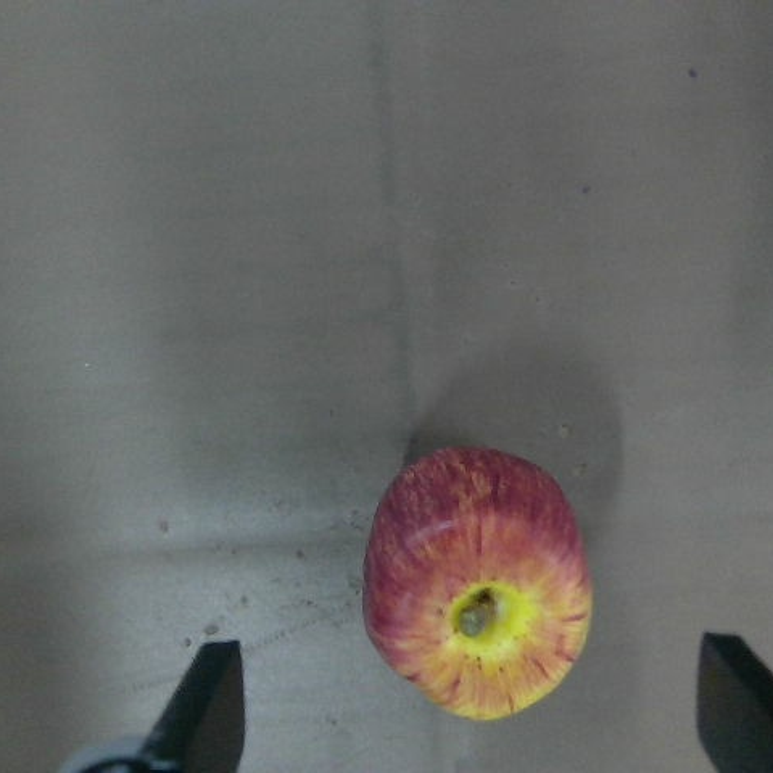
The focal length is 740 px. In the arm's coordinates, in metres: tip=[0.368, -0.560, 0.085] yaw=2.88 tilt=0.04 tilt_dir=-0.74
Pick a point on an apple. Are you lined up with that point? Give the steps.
Apple: pixel (477, 580)
Where the gripper would land: (464, 614)
Error right in the picture ≈ 0.004 m
Error up in the picture ≈ 0.009 m
Picture right, in the arm's axes = (cos(yaw), sin(yaw)) = (cos(2.88), sin(2.88)) = (-0.966, 0.259)
Picture up, in the arm's axes = (-sin(yaw), cos(yaw)) = (-0.259, -0.966)
Move = error right * picture right + error up * picture up = 0.004 * (-0.966, 0.259) + 0.009 * (-0.259, -0.966) = (-0.006, -0.008) m
New position = tip + move = (0.368, -0.560) + (-0.006, -0.008) = (0.362, -0.568) m
Length of the move = sqrt((-0.006)^2 + (-0.008)^2) = 0.010 m
Lined up (within 0.02 m)? 0.010 < 0.02, so yes
